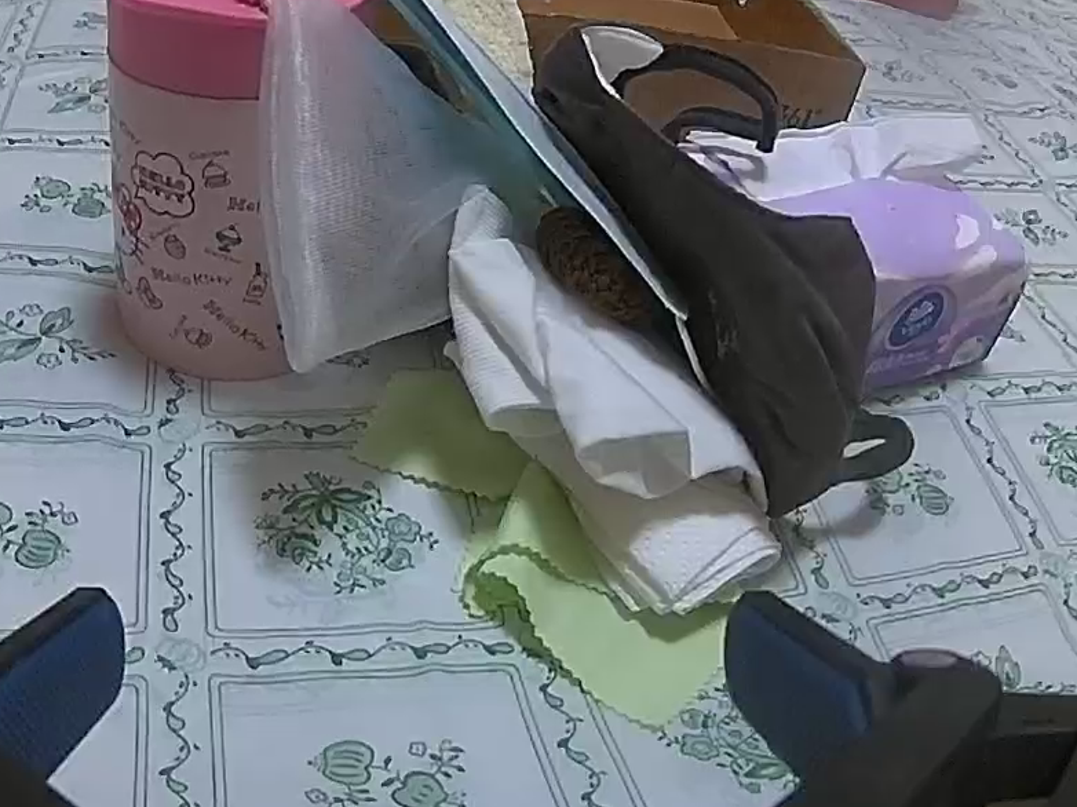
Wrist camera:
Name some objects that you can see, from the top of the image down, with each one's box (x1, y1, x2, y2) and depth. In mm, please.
1. black fabric bag: [536, 25, 912, 515], 267 mm
2. purple tissue pack: [770, 178, 1027, 394], 343 mm
3. white towel: [449, 189, 781, 613], 285 mm
4. green cloth: [357, 372, 729, 726], 286 mm

